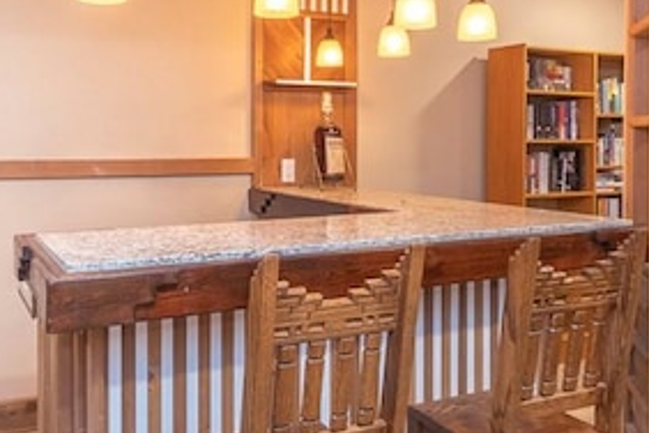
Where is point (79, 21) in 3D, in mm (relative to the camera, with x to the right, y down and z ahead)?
(-1297, -1028, 3436)

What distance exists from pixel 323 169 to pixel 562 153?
176 cm

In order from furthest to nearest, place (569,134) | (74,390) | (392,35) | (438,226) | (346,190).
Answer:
(569,134) → (346,190) → (392,35) → (438,226) → (74,390)

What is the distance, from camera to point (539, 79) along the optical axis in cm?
475

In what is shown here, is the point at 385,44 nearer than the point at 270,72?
Yes

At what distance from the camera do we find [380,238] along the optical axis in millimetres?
2072

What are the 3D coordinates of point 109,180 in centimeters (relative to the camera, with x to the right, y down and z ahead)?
(-117, -19, 363)

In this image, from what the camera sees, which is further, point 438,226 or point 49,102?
point 49,102

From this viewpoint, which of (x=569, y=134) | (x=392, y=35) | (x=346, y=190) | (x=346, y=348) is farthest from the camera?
(x=569, y=134)

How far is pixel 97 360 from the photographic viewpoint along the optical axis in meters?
1.78

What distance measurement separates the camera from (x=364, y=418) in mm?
1648

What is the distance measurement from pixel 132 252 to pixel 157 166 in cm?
208

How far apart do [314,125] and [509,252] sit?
2.16 m

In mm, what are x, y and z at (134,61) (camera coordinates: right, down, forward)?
(-1045, -854, 3628)

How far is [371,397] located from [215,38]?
274 centimetres

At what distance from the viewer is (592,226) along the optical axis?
2467 millimetres

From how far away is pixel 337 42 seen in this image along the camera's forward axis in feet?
12.9

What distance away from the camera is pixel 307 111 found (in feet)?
13.8

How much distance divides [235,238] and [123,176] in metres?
1.85

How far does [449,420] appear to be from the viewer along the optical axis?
203cm

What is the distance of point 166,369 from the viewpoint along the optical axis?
1969 mm

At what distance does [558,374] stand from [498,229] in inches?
20.0

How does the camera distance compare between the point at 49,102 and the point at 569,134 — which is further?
the point at 569,134
